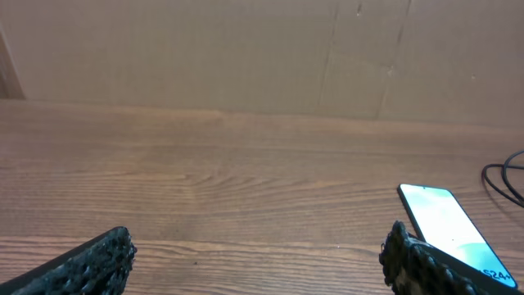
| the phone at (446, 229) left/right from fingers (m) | right: 0.23 |
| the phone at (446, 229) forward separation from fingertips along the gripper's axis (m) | 0.18 |
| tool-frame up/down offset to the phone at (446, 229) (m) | down: 0.16 |
